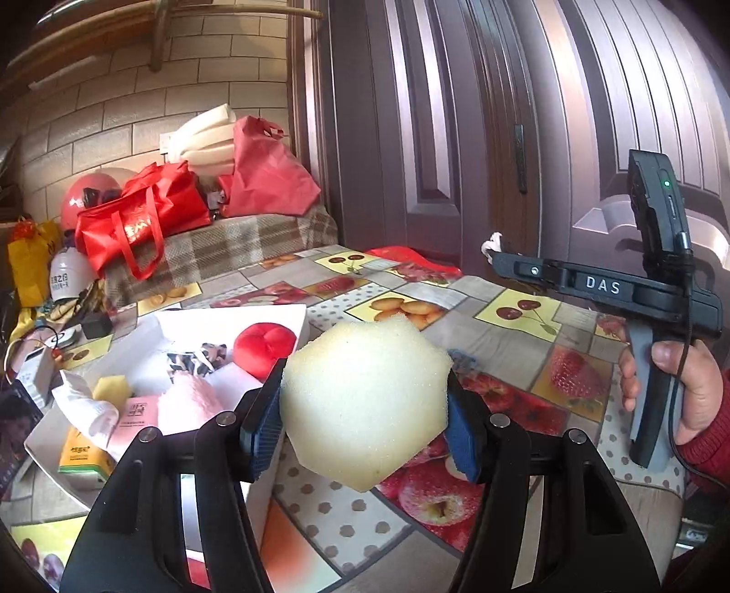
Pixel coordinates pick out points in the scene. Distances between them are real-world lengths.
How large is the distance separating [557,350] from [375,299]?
0.28 m

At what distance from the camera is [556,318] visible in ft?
1.07

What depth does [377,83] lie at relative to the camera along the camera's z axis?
805 mm

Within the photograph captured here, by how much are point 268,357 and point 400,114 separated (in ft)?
2.92

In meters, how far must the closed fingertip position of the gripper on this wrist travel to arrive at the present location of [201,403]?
0.13

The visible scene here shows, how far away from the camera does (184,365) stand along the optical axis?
9.23 inches

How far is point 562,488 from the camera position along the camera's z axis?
0.05 meters

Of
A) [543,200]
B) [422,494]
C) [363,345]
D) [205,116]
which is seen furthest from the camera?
[205,116]

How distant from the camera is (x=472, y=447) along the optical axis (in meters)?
0.07

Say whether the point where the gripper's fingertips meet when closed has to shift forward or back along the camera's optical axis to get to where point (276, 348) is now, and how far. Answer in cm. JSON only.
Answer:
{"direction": "forward", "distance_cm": 12.1}

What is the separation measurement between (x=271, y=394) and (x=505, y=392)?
219 mm

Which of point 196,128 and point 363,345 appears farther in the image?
point 196,128

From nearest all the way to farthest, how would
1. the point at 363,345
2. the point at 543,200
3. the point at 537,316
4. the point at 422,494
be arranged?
the point at 363,345 < the point at 422,494 < the point at 537,316 < the point at 543,200

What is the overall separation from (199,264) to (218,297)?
0.26 m

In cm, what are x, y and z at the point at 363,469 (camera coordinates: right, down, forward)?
(0.1, 6.0, 8.5)

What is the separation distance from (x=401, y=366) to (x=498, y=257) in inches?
5.52

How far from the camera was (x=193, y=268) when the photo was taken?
67.4 cm

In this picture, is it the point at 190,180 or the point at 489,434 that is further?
the point at 190,180

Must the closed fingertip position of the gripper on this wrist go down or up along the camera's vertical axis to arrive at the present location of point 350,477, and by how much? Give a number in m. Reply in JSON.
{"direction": "down", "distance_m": 0.031}

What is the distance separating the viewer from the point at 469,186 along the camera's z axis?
0.68 m

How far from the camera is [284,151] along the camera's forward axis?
0.76 m

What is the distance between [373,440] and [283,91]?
1.35 m

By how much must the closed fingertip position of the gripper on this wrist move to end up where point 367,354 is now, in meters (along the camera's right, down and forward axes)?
(0.003, -0.015, -0.031)

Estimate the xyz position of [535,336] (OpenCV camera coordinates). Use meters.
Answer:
(0.216, 0.047, 0.299)

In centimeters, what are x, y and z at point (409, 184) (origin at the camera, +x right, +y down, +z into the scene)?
(15.7, -37.5, 86.6)

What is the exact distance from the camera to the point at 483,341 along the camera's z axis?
0.31 metres

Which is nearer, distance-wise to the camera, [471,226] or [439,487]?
[439,487]
